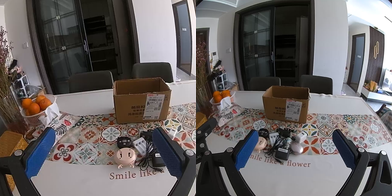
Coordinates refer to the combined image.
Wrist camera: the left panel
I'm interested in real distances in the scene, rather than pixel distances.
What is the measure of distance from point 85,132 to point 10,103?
0.40 meters

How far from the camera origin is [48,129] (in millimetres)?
104

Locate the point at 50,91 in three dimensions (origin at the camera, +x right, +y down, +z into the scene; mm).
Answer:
(-847, -111, 1978)

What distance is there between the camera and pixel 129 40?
5.078 ft

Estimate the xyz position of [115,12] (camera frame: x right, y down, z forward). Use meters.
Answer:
(0.238, -1.264, 1.407)

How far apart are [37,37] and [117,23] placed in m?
1.29

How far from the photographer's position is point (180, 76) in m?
2.53

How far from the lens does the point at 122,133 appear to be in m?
0.47

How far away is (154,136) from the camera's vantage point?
10.4cm

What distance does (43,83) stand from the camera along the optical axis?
1.86 metres

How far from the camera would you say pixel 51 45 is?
163.7 cm

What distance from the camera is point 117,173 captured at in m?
0.32

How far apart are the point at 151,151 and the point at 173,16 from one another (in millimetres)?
1766

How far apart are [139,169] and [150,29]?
63.19 inches

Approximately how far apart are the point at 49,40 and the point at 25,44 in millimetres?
434

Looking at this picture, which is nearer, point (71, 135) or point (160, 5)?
point (71, 135)

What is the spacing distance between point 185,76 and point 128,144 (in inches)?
123.78

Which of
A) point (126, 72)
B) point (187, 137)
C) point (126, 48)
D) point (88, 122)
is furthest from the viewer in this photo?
point (126, 72)

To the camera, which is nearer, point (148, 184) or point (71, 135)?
point (148, 184)

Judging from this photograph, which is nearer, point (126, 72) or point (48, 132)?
point (48, 132)

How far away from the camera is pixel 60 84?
6.507ft

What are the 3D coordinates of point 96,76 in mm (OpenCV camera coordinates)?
(-11, -165, 915)

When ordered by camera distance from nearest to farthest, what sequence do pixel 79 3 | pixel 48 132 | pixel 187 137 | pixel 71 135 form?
1. pixel 48 132
2. pixel 187 137
3. pixel 71 135
4. pixel 79 3
